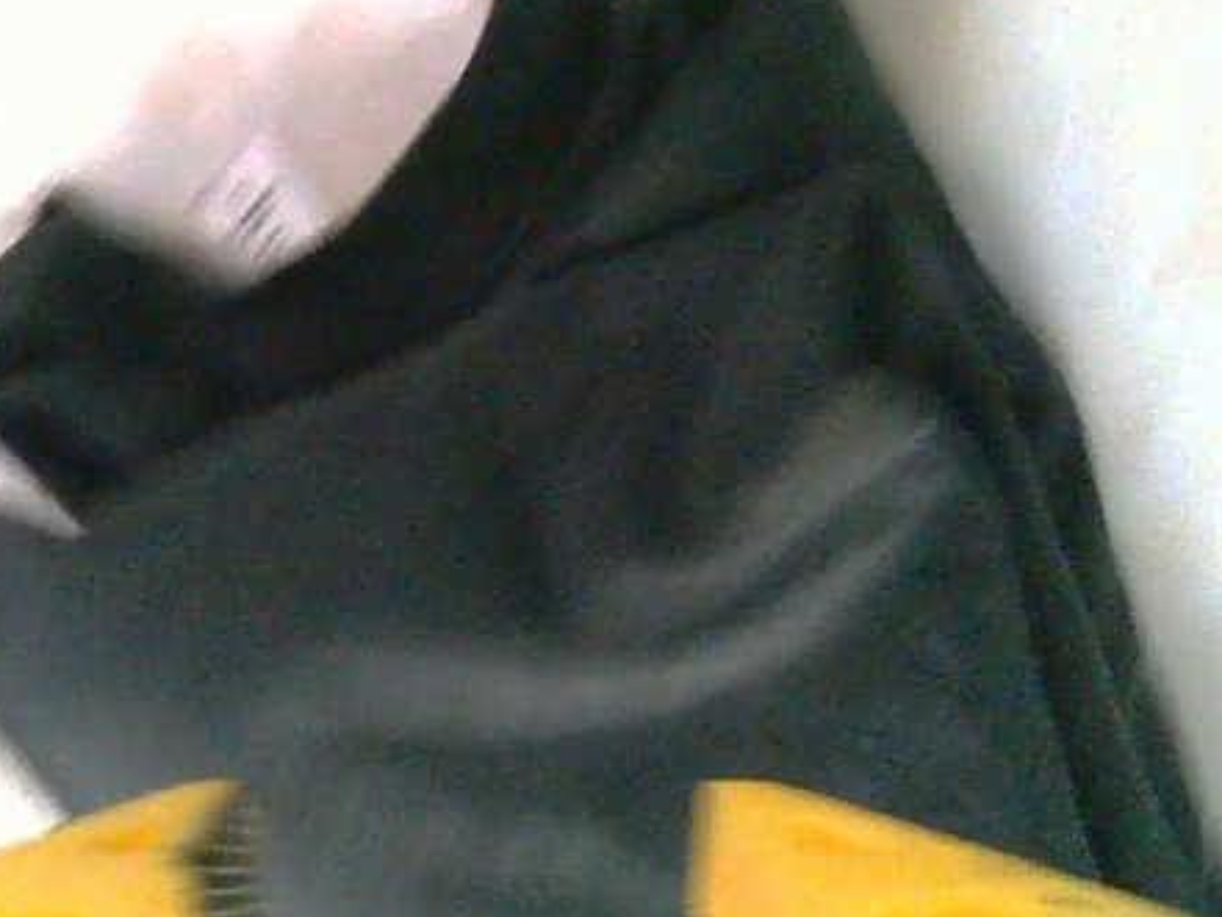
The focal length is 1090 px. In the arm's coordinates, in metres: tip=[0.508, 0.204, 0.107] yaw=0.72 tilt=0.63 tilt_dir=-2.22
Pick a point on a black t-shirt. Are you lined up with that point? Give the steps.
Black t-shirt: pixel (647, 466)
Going straight down, the gripper lands at: (810, 432)
Error right in the image ~ -0.022 m
Error up in the image ~ -0.013 m
Image right, in the arm's axes = (cos(yaw), sin(yaw)) = (cos(0.72), sin(0.72)) = (0.752, 0.659)
Image up, in the arm's axes = (-sin(yaw), cos(yaw)) = (-0.659, 0.752)
Move = error right * image right + error up * image up = -0.022 * (0.752, 0.659) + (-0.013) * (-0.659, 0.752) = (-0.008, -0.024) m
New position = tip + move = (0.508, 0.204) + (-0.008, -0.024) = (0.500, 0.180) m
Length of the move = sqrt((-0.008)**2 + (-0.024)**2) = 0.025 m
Lined up (within 0.02 m)? 0.025 >= 0.02, so no
